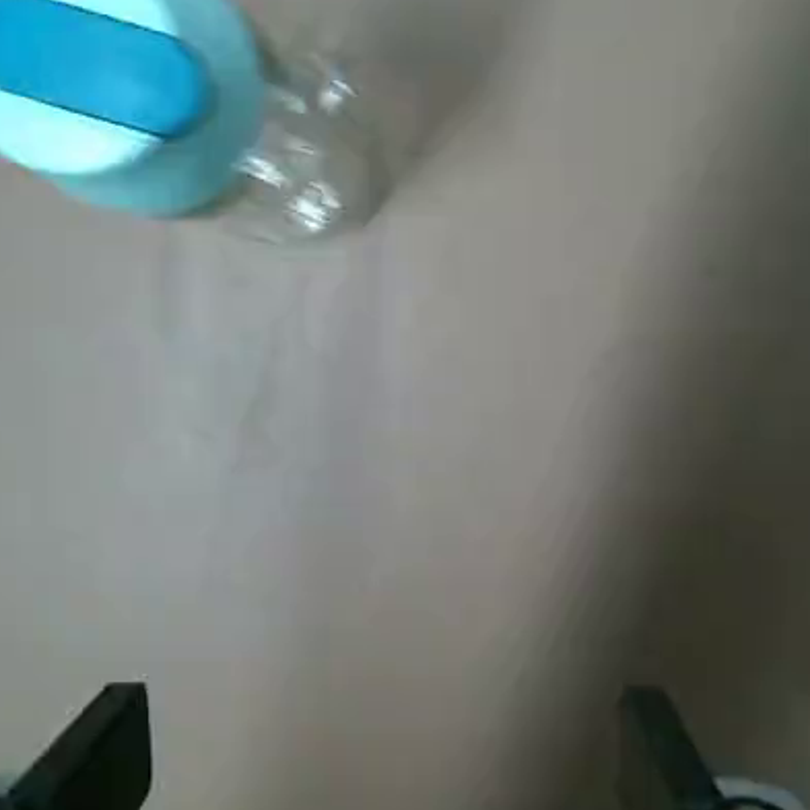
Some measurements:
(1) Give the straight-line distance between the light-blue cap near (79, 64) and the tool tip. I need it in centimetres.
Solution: I estimate 15.9 cm.
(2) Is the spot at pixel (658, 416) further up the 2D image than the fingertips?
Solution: Yes.
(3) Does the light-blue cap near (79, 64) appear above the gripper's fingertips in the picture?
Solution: Yes.
